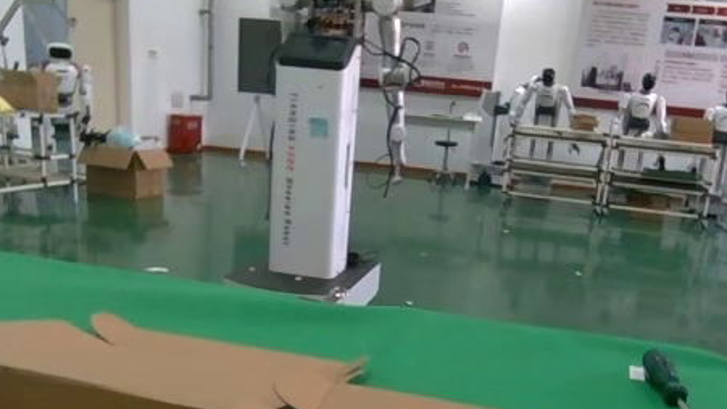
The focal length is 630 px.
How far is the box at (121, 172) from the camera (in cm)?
499.2
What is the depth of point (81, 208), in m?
4.571
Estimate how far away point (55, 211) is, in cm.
444.8
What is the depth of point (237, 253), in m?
3.907
